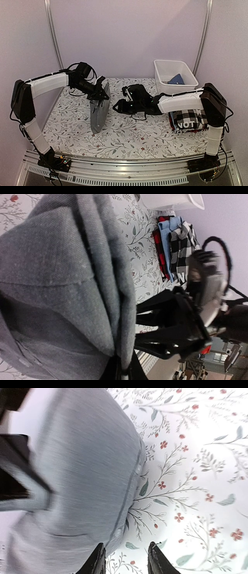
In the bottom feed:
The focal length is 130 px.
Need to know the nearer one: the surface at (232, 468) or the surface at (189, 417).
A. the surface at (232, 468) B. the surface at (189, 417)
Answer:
A
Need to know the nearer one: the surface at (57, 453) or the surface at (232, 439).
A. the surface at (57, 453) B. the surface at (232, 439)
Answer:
A
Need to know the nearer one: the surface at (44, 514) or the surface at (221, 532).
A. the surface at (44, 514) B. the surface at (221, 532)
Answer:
A
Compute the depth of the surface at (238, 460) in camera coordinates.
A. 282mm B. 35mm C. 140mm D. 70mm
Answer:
C
